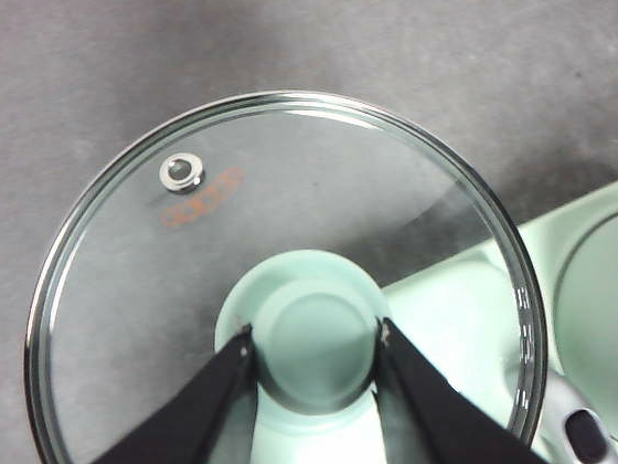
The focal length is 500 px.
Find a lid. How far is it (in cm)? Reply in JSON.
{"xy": [387, 225], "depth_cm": 35.8}
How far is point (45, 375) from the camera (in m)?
0.14
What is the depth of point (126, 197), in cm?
15.5
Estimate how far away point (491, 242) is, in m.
0.30
